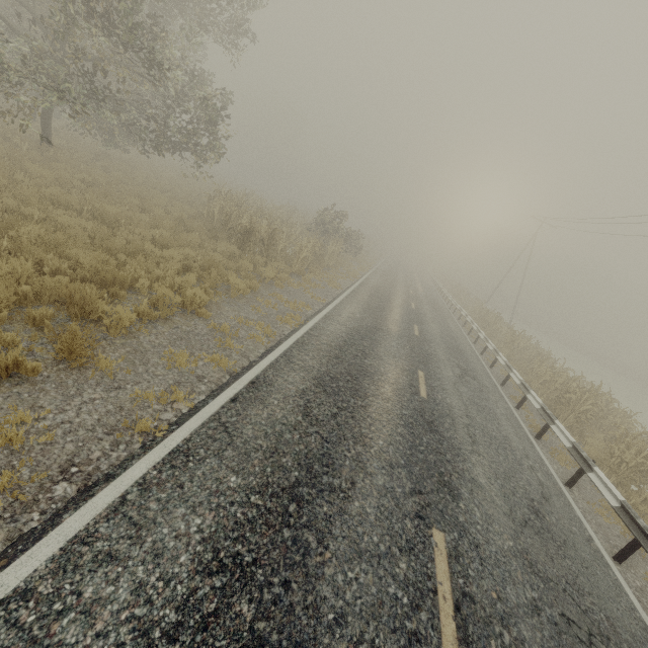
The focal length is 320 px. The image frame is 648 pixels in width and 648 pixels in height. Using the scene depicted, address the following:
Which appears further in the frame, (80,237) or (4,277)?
(80,237)

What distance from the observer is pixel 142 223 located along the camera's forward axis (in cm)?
1108

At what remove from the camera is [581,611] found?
439cm

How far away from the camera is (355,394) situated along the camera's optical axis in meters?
6.92

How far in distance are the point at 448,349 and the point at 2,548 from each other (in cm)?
1395

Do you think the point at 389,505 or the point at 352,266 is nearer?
the point at 389,505

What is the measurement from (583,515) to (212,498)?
806 centimetres

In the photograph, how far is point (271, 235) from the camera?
565 inches

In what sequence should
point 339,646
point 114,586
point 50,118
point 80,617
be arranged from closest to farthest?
point 80,617 < point 114,586 < point 339,646 < point 50,118

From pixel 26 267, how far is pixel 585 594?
10.0 m

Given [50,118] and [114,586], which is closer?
[114,586]

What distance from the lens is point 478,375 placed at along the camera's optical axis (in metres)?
12.8

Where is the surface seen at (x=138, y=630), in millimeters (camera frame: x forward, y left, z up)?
(2389, 1370, -2258)

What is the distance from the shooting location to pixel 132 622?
7.92ft

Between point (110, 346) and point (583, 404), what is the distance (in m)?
14.2

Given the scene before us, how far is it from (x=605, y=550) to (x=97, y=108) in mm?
21093

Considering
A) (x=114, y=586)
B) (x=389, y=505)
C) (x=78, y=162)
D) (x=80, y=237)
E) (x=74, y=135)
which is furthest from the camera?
(x=74, y=135)

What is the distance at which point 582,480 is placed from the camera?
347 inches

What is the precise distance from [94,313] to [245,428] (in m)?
3.49

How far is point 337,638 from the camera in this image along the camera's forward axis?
9.32ft

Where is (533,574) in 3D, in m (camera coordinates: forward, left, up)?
(4.55, -2.93, -3.52)

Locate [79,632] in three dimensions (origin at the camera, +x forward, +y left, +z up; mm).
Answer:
(2266, 1710, -2156)
